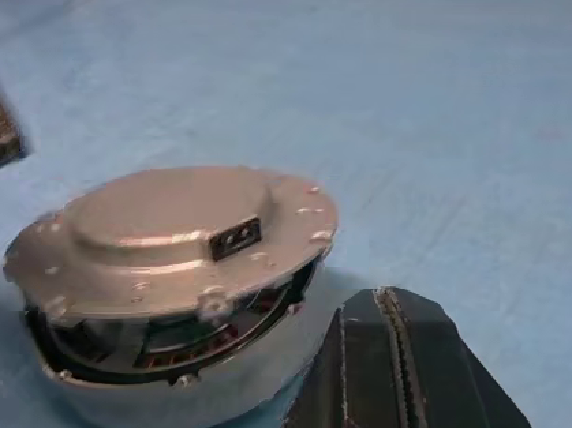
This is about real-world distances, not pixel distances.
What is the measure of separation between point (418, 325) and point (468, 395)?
1.4 centimetres

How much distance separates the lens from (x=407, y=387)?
6.6 cm

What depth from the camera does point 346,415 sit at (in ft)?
0.20

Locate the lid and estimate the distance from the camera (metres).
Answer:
(167, 235), 0.144 metres

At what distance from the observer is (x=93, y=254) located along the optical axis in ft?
0.49

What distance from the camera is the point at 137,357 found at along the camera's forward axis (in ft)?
0.48

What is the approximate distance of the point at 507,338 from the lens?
187 millimetres

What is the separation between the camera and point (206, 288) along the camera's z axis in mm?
136

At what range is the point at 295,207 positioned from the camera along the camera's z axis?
0.530 ft

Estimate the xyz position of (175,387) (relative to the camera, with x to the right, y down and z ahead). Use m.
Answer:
(-0.029, 0.046, 0.141)

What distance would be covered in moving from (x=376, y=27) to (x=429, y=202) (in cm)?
22.8

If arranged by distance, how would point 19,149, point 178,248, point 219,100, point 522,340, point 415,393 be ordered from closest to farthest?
point 415,393 < point 19,149 < point 178,248 < point 522,340 < point 219,100

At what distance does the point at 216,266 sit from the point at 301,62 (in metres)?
0.29

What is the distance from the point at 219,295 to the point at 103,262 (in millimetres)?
36

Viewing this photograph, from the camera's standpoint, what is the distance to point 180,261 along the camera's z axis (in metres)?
0.14

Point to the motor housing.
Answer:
(182, 375)

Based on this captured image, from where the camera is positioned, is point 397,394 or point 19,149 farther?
point 19,149

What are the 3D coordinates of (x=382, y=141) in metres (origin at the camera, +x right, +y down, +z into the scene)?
(0.055, -0.041, 0.306)

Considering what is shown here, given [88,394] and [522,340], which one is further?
[522,340]
